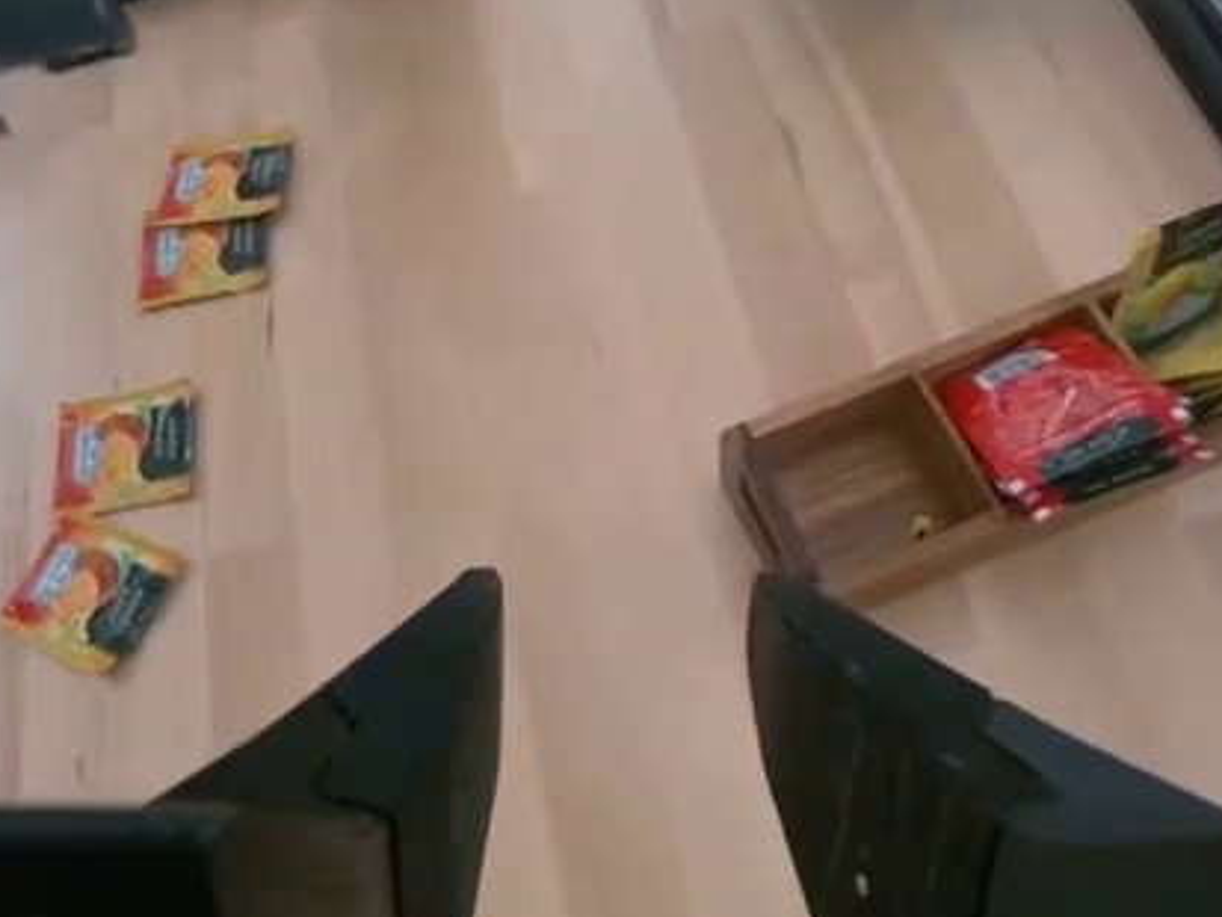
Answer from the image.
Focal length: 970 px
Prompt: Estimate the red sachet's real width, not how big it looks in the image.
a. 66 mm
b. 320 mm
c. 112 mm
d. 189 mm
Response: a

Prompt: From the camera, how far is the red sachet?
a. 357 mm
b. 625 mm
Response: a

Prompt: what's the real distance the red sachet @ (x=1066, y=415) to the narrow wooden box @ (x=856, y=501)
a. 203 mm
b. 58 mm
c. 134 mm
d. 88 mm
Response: d

